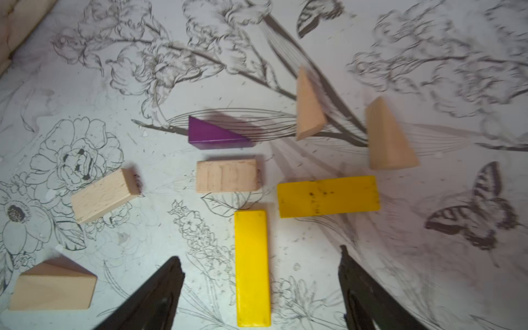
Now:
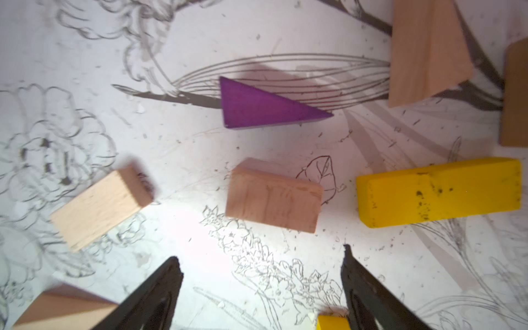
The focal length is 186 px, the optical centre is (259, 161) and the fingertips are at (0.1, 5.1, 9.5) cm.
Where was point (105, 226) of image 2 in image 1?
[104, 206]
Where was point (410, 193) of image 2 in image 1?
[305, 193]
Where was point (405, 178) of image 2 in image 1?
[301, 183]
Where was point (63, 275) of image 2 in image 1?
[63, 248]
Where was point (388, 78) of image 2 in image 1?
[295, 124]
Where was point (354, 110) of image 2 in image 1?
[275, 141]
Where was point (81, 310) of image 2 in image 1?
[67, 275]
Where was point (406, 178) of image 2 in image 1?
[302, 183]
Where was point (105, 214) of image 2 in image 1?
[106, 197]
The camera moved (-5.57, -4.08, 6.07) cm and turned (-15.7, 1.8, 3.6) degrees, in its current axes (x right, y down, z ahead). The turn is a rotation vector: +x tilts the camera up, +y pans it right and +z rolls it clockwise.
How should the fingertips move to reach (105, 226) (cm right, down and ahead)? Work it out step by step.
In image 1: (104, 206)
Lens distortion: small
Without the rotation = (104, 206) rotated by (15.7, -1.8, -3.6) degrees = (101, 164)
Shift in y = 164 − 226 = -62 px
Pixels from centre = 164 − 161 = 3 px
Depth = (focal length × move down − pixels from centre × move ahead) / shift = (186 × (-4.08) − 3 × 6.07) / (-62) = (-758.88 − 18.21) / (-62) = -777.09 / (-62) = 12.5 cm
Right of the camera ≈ -10.4 cm
Down from the camera ≈ 4.1 cm
From the fingertips = (right, down, depth) − fingertips = (-10.4, 4.1, 12.5) − (0.1, 5.1, 9.5) = (-10.5, -1.0, 3.0) cm
Between the fingers? no
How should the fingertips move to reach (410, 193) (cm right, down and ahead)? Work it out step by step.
In image 1: (305, 193)
Lens distortion: small
Without the rotation = (305, 193) rotated by (15.7, -1.8, -3.6) degrees = (299, 139)
Shift in x = 299 − 410 = -111 px
Pixels from centre = 299 − 259 = 40 px
Depth = (focal length × move right − pixels from centre × move ahead) / shift = (186 × (-5.57) − 40 × 6.07) / (-111) = (-1036.02 − 242.8) / (-111) = -1278.82 / (-111) = 11.5 cm
Right of the camera ≈ 9.3 cm
Down from the camera ≈ 1.8 cm
From the fingertips = (right, down, depth) − fingertips = (9.3, 1.8, 11.5) − (0.1, 5.1, 9.5) = (9.2, -3.3, 2.0) cm
Between the fingers? no
